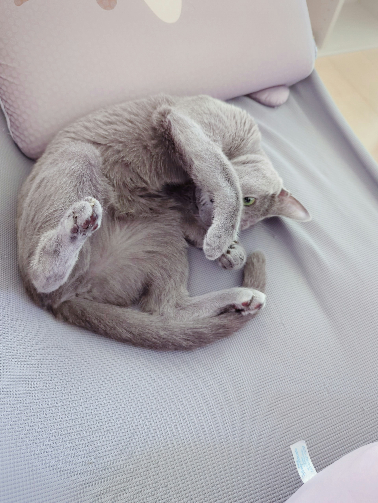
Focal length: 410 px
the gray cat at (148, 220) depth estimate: 58.8 centimeters.
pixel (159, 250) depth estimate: 57.3 centimeters.
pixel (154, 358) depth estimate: 50.8 centimeters.
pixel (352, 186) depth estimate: 67.4 centimeters.
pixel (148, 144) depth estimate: 58.9 centimeters.
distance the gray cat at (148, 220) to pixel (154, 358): 19.6 centimeters.
